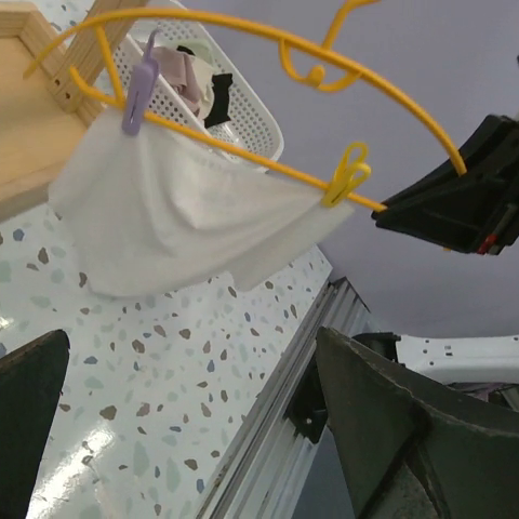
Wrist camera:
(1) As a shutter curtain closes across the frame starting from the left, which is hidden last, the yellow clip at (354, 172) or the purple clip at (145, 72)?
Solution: The yellow clip
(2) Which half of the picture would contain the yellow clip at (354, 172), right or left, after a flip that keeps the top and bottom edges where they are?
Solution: Left
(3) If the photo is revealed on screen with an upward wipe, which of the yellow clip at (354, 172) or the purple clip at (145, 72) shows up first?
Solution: The yellow clip
